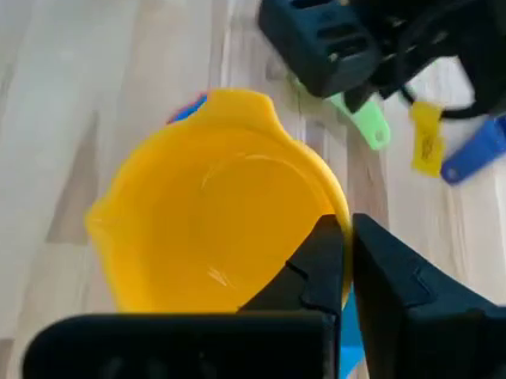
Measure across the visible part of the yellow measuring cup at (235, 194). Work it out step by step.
Real span ≈ 6.5 cm
Opposite edges: (104, 267), (312, 152)
Span in the image = √((312 - 104)² + (267 - 152)²) = 238 px
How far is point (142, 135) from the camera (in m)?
0.35
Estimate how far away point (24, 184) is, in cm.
31.6
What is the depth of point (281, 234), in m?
0.13
